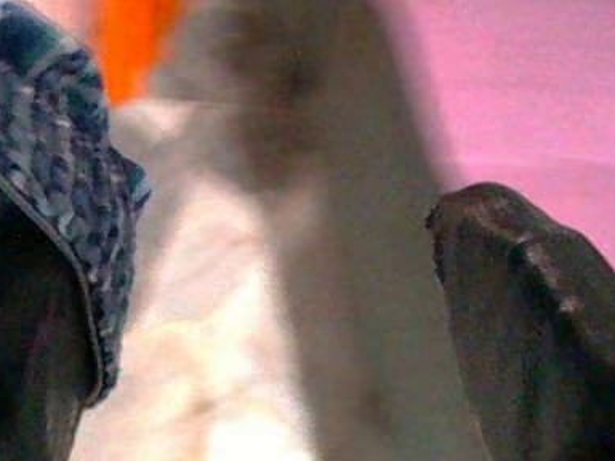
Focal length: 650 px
(1) Give me the range from the camera to the surface at (348, 391). Use meters. Round it. Tell me briefly.
Solution: The surface at (348, 391) sits about 0.83m away.
(2) Give me the range from the camera to the surface at (101, 104). Use meters. Round it. Tell me briefly.
Solution: The surface at (101, 104) sits about 0.09m away.
(3) Give me the range from the camera to the surface at (253, 312). Use meters. Round it. Tell me briefly.
Solution: The surface at (253, 312) sits about 0.86m away.
(4) Give me the range from the camera to the surface at (455, 240). Use meters. Round it. Tell me briefly.
Solution: The surface at (455, 240) sits about 0.09m away.
(5) Give me the range from the camera to the surface at (462, 335). Use meters. Round it. Tell me briefly.
Solution: The surface at (462, 335) sits about 0.09m away.
